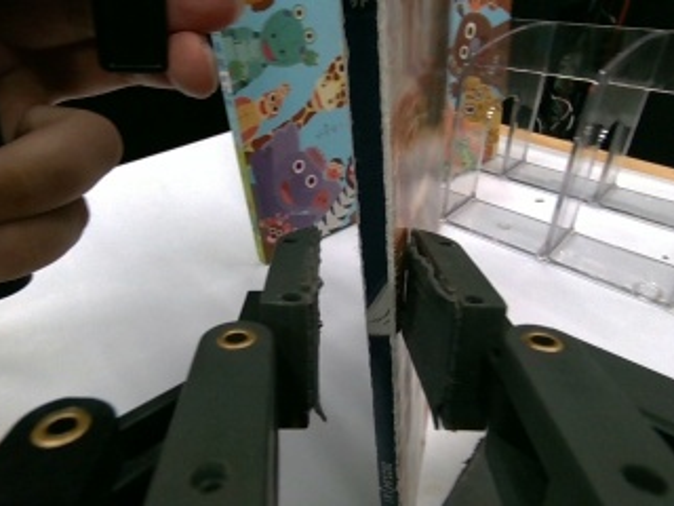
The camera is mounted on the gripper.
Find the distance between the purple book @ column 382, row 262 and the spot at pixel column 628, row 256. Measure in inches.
That's roughly 11.9 inches.
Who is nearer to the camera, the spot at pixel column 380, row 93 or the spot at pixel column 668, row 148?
The spot at pixel column 380, row 93 sits closer.
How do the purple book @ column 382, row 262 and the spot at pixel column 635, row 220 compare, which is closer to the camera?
The purple book @ column 382, row 262, by the look of it.
